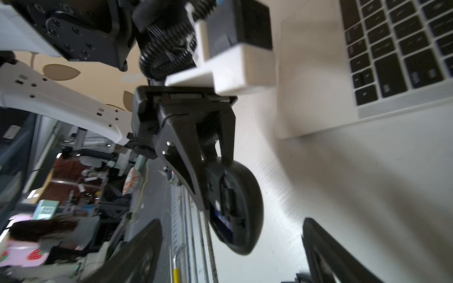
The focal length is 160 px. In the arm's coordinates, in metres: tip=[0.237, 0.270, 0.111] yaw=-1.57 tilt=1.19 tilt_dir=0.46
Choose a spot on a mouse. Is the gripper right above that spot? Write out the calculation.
Mouse: pixel (232, 208)
Going straight down, the gripper lands at: (239, 231)
Gap right in the picture ≈ -0.001 m
Gap up in the picture ≈ 0.012 m
Picture right, in the arm's axes = (cos(yaw), sin(yaw)) = (cos(-1.57), sin(-1.57)) = (0.001, -1.000)
Picture up, in the arm's axes = (-sin(yaw), cos(yaw)) = (1.000, 0.001)
Move = gap right · picture right + gap up · picture up = -0.001 · (0.001, -1.000) + 0.012 · (1.000, 0.001) = (0.012, 0.001) m
Target = tip + move = (0.237, 0.270) + (0.012, 0.001) = (0.249, 0.271) m
Length of the move = √(0.012² + 0.001²) = 0.012 m
Lined up (within 0.02 m)? 0.012 < 0.02, so yes
